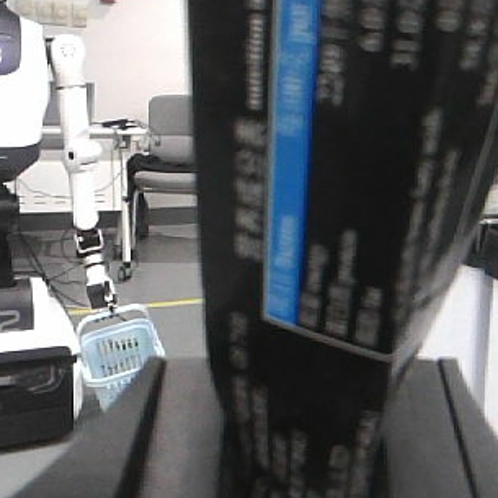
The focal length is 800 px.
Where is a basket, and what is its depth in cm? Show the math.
Pixel: (123, 324)
Edges: (83, 369), (156, 332)
Size in the image = √((156 − 83)² + (369 − 332)²) = 82 px
Physical size ≈ 23.1 cm
Depth = focal length × physical size ÷ size in the image = 800 × 23.1 ÷ 82 = 225.4 cm
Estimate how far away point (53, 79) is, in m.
2.275
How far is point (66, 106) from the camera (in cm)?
226.9
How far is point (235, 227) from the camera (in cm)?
7.2
